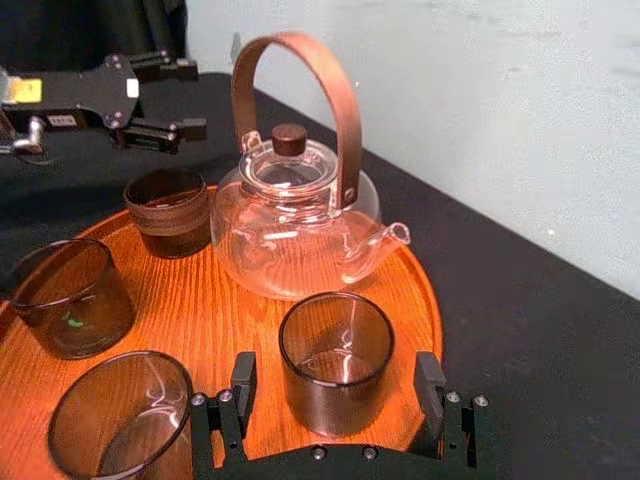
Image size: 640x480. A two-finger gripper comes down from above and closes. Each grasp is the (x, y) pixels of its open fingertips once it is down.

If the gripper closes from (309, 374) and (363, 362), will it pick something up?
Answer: No

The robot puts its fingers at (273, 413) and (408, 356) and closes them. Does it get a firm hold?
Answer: Yes

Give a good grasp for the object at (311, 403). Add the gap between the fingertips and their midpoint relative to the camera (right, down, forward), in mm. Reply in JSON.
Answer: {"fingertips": [[263, 359], [408, 366]], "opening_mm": 88, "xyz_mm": [8, 71, 239]}

